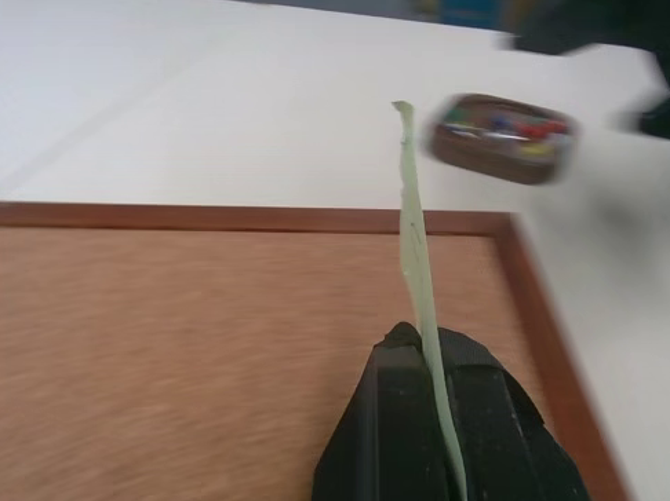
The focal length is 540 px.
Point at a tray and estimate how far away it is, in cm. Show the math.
Pixel: (503, 139)
Edge pixels: (434, 120), (568, 156)
Span in the image = √((568 - 434)² + (156 - 120)²) = 139 px
True span ≈ 8.7 cm
Distance = focal length × true span / span in the image = 540 × 8.7 / 139 = 33.8 cm
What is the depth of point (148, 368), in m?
0.199
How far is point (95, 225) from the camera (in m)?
0.262
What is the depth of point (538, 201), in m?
0.311
